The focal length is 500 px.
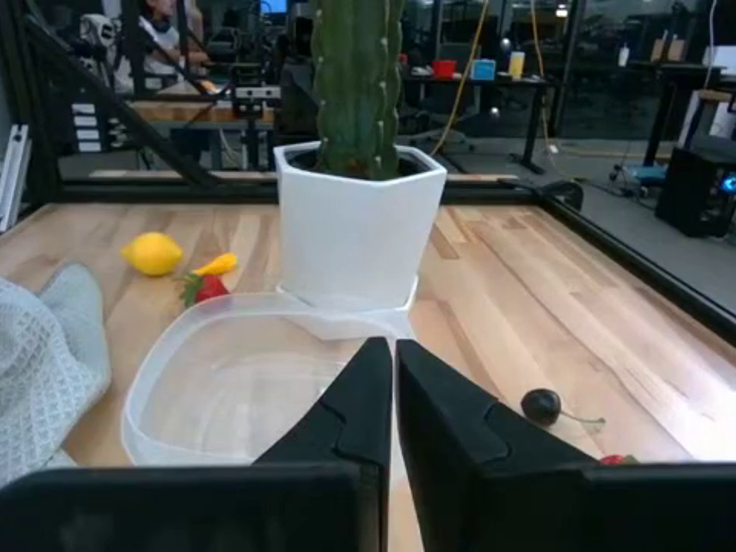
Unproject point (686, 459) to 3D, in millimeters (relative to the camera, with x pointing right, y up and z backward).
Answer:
(204, -118, -322)

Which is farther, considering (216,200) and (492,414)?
(216,200)

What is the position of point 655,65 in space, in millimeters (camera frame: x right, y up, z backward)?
(2065, 1515, -3602)

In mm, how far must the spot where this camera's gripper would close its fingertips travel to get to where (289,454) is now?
52

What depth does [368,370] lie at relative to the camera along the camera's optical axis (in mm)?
87

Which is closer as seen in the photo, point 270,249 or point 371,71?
point 371,71

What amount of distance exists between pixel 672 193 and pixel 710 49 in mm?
1057

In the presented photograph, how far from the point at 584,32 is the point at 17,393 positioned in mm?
4784

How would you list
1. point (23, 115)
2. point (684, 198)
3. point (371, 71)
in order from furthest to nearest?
point (684, 198) > point (23, 115) > point (371, 71)

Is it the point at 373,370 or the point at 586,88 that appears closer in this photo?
the point at 373,370

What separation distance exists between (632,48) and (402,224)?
14.657 ft

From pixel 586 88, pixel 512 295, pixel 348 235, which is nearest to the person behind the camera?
pixel 348 235

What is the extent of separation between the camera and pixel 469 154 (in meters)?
4.947

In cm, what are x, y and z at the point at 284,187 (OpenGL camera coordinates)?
(-6.2, 6.5, -36.9)

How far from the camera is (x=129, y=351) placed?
0.385m

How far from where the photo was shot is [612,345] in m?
0.434

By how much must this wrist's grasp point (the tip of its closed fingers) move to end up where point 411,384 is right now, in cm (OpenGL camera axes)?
(0.0, -0.1, 2.0)

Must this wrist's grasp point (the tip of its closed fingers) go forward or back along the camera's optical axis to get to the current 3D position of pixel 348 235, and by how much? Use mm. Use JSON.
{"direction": "forward", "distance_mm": 264}

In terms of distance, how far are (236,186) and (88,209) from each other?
206mm

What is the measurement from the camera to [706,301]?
0.482 metres

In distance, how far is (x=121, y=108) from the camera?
0.657 metres

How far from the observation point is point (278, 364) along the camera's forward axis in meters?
0.376

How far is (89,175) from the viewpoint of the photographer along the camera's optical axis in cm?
75.4

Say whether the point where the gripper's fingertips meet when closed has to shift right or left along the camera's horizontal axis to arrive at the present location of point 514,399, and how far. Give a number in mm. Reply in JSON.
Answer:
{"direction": "right", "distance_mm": 96}

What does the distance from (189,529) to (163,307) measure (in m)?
0.450

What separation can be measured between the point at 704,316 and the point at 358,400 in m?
0.510

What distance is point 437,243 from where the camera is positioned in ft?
2.056
